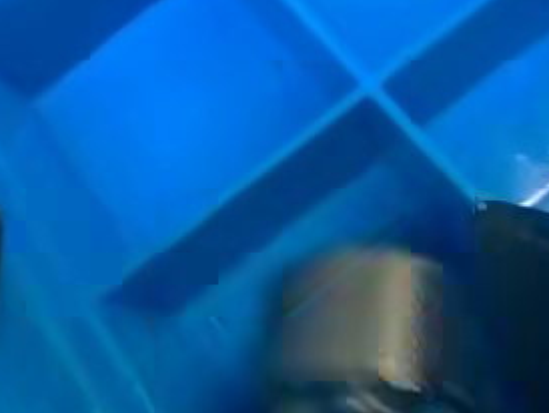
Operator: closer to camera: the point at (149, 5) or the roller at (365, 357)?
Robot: the roller at (365, 357)
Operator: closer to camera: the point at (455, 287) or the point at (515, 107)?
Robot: the point at (455, 287)
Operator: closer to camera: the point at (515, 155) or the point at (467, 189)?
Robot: the point at (467, 189)
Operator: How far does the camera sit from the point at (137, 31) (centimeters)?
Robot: around 16 cm
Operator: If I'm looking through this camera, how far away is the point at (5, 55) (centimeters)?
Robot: around 15 cm
